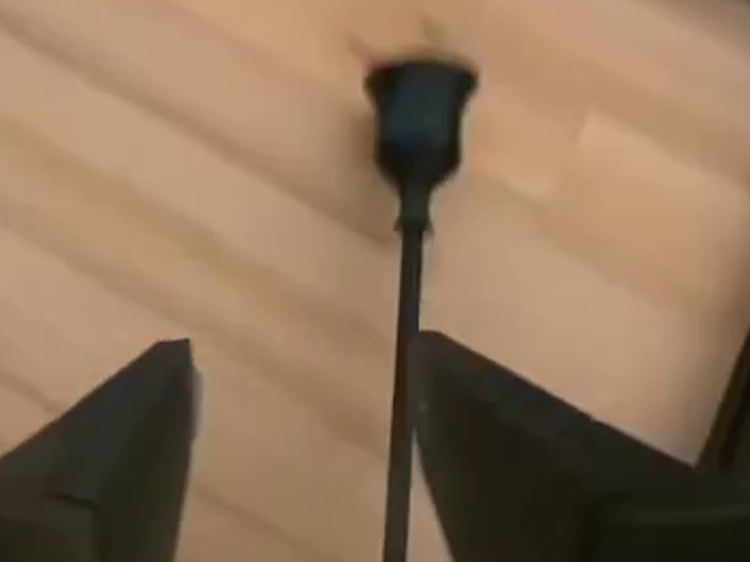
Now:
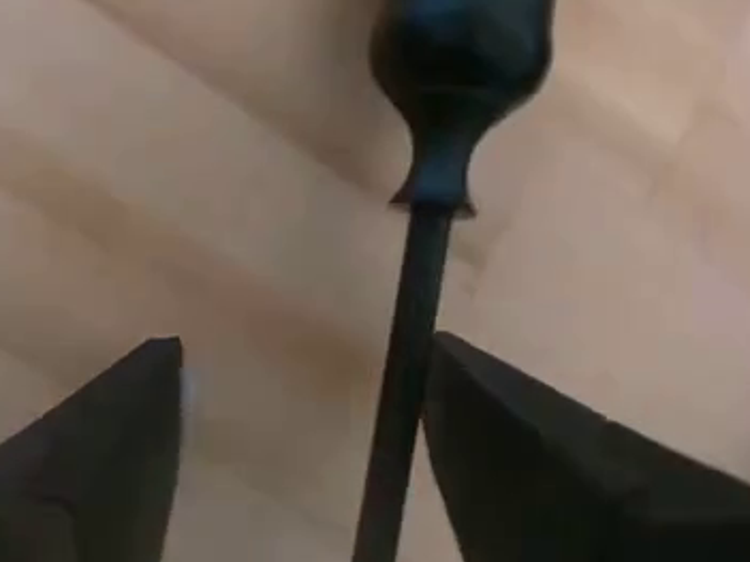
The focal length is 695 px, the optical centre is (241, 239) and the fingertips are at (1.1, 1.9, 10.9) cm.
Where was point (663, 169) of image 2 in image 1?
[540, 211]
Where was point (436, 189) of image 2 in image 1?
[414, 215]
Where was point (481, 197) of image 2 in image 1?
[435, 225]
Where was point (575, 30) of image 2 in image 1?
[474, 139]
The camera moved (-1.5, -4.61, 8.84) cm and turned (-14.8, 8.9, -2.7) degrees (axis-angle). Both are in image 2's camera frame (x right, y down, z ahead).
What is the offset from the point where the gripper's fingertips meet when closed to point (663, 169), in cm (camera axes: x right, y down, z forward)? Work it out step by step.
Same point in image 1: (540, 211)
Lens distortion: small
Without the rotation = (540, 211) rotated by (14.8, -8.9, 2.7) degrees = (433, 43)
Disparity in x = 433 − 663 = -230 px
Pixels from centre = 433 − 241 = 192 px
Depth = (focal length × move right − pixels from centre × move ahead) / disparity = (695 × (-1.5) − 192 × 8.84) / (-230) = (-1042.5 − 1697.28) / (-230) = -2739.78 / (-230) = 11.9 cm
Right of the camera = (x − centre x) × depth / focal length = (663 − 241) × 11.9 / 695 = 7.2 cm
Down from the camera = (y − centre y) × depth / focal length = (169 − 239) × 11.9 / 695 = -1.2 cm
Offset = (right, down, depth) − fingertips = (7.2, -1.2, 11.9) − (1.1, 1.9, 10.9) = (6.1, -3.1, 1.0) cm
Between the fingers? no
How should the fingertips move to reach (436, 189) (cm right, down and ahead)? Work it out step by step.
Same point in image 1: (414, 215)
Lens distortion: small
Without the rotation = (414, 215) rotated by (14.8, -8.9, 2.7) degrees = (312, 38)
Disparity in y = 38 − 189 = -151 px
Pixels from centre = 38 − 239 = -201 px
Depth = (focal length × move down − pixels from centre × move ahead) / disparity = (695 × (-4.61) − (-201) × 8.84) / (-151) = (-3203.95 − (-1776.84)) / (-151) = -1427.11 / (-151) = 9.5 cm
Right of the camera = (x − centre x) × depth / focal length = (436 − 241) × 9.5 / 695 = 2.7 cm
Down from the camera = (y − centre y) × depth / focal length = (189 − 239) × 9.5 / 695 = -0.7 cm
Offset = (right, down, depth) − fingertips = (2.7, -0.7, 9.5) − (1.1, 1.9, 10.9) = (1.6, -2.6, -1.4) cm
Between the fingers? no
